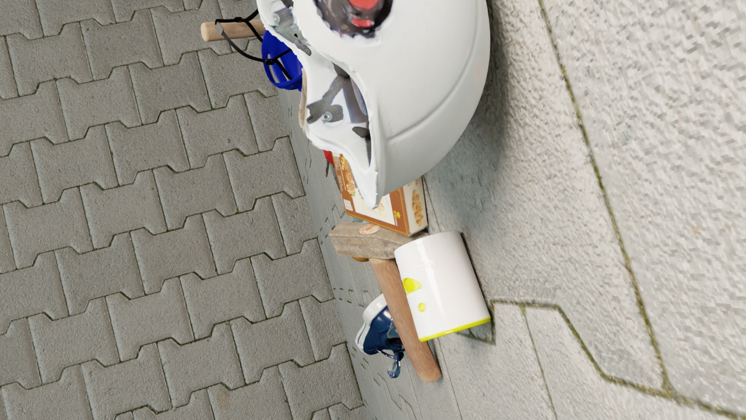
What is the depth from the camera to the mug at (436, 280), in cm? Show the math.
Edge pixels: (426, 235), (455, 332)
True size across the view ≈ 11.4 cm
Apparent size = √((455 − 426)² + (332 − 235)²) = 101 px
Focal length ≈ 530 px
Distance from the camera = focal length × true size / apparent size = 530 × 11.4 / 101 = 59.8 cm
